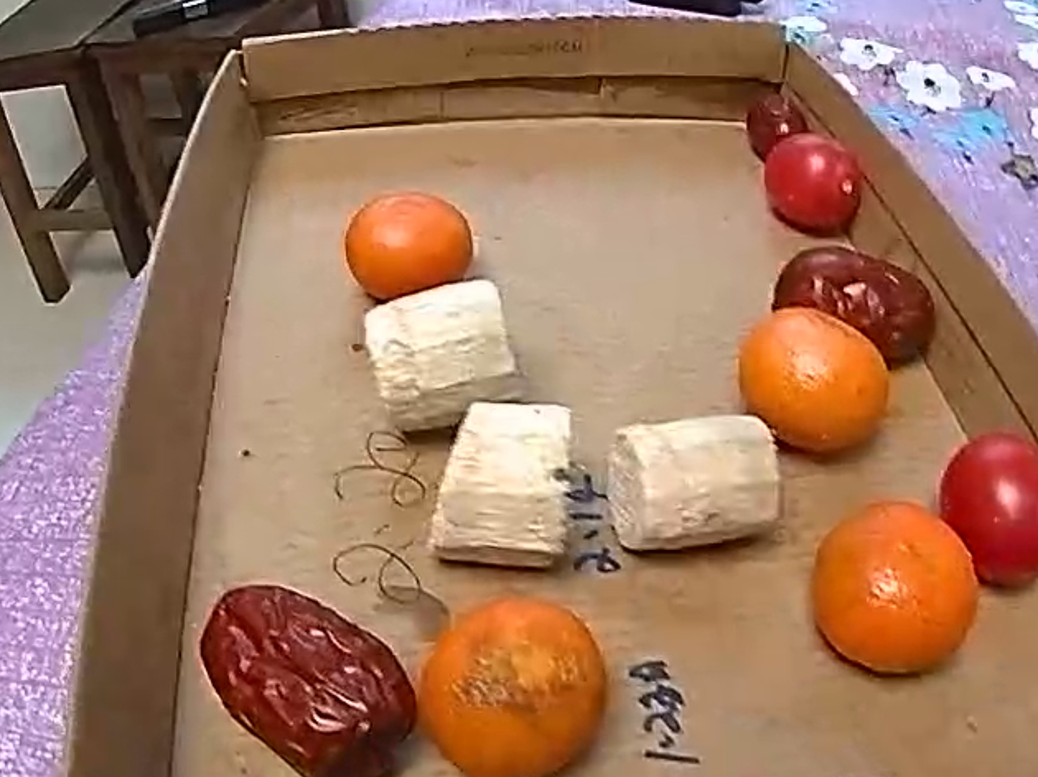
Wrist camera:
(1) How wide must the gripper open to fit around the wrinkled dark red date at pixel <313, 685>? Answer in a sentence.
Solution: From the image, the width of the wrinkled dark red date at pixel <313, 685> is estimated at 0.026 metres.
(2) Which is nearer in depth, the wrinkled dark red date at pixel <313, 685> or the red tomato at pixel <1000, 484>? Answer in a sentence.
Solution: Of the red tomato at pixel <1000, 484> and the wrinkled dark red date at pixel <313, 685>, the one nearer the lens is the wrinkled dark red date.
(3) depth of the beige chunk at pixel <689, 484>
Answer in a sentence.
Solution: Seen from the camera, the beige chunk at pixel <689, 484> lies at a depth of 0.197 metres.
